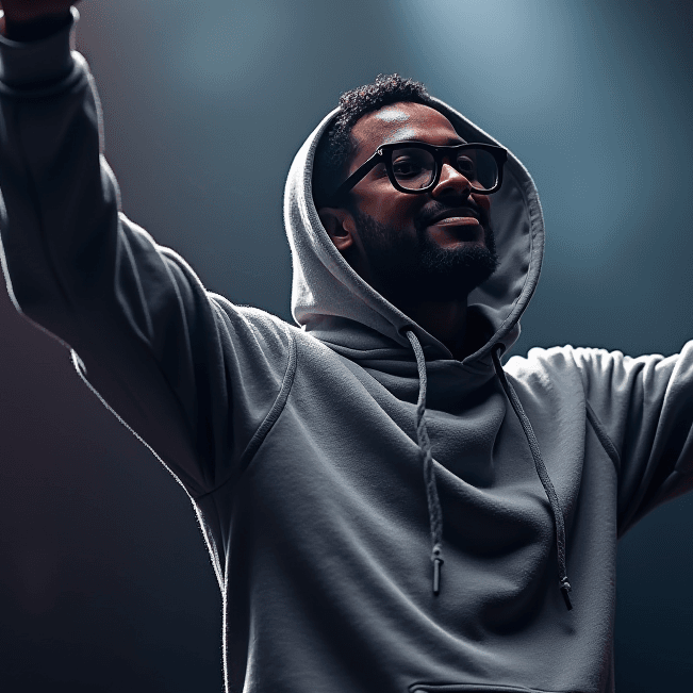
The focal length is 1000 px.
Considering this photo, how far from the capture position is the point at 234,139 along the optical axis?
3.03m

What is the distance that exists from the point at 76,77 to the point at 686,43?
249cm

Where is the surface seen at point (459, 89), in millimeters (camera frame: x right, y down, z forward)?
(349, -796, 3056)

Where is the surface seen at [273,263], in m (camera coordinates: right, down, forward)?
(-0.22, -0.25, 2.99)

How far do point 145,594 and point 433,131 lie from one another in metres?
1.77

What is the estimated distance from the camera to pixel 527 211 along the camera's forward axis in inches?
68.1

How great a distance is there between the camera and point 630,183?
3.02 m

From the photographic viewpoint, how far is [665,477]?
1.55m

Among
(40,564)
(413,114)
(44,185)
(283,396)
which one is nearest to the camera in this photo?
(44,185)

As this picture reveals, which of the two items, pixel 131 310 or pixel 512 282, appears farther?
pixel 512 282

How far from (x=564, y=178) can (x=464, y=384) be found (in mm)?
1735

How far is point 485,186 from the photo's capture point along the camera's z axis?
1.77 m

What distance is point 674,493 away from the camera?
5.13 ft

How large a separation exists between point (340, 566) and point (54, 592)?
1857 millimetres

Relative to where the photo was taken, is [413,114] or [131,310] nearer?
[131,310]

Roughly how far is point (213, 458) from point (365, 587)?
25 centimetres

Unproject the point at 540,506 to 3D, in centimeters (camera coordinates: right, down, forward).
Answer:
(26, 22, 135)

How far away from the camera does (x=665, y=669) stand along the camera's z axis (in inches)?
112

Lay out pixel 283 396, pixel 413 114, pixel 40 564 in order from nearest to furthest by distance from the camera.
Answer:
pixel 283 396, pixel 413 114, pixel 40 564

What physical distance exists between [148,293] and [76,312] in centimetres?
10

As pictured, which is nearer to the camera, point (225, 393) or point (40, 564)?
point (225, 393)

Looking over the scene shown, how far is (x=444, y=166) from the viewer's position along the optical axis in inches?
62.2

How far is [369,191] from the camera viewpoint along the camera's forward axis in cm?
160
